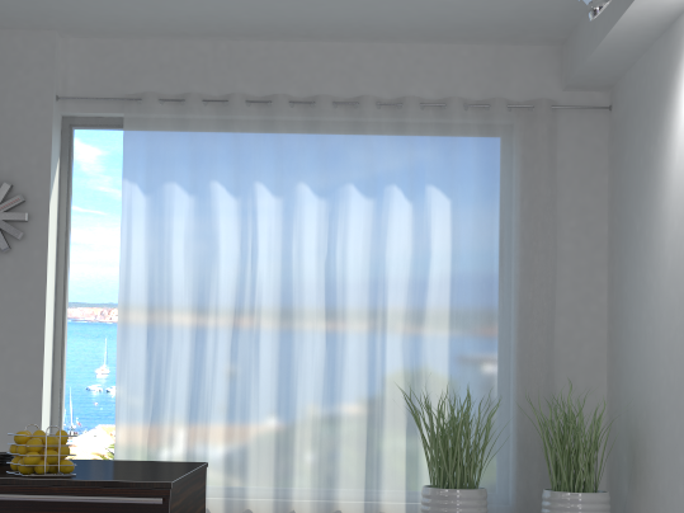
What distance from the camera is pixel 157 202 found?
23.9 feet

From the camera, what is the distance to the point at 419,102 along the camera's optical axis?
7.39 m

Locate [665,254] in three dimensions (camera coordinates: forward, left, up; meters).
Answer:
(6.16, -1.74, 0.01)

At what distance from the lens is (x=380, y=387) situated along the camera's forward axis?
7.18m

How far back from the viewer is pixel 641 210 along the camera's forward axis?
6.66 m

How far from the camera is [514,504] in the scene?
23.4 ft

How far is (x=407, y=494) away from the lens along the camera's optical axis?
703cm

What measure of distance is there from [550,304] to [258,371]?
1.92m

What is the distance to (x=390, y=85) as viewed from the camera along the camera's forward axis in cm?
750

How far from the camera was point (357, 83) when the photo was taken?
7.49m

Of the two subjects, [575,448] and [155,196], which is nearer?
[575,448]

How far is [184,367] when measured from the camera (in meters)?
7.13

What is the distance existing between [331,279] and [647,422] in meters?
2.14

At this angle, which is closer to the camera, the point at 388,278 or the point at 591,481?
the point at 591,481

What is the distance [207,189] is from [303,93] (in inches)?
35.5

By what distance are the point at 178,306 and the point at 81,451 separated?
1157mm

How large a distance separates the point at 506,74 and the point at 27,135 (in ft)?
10.3

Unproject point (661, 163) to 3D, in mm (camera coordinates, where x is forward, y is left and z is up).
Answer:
(6304, -1749, 506)

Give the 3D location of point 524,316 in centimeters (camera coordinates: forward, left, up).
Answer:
(726, -117, -39)

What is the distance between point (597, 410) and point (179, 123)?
320 centimetres
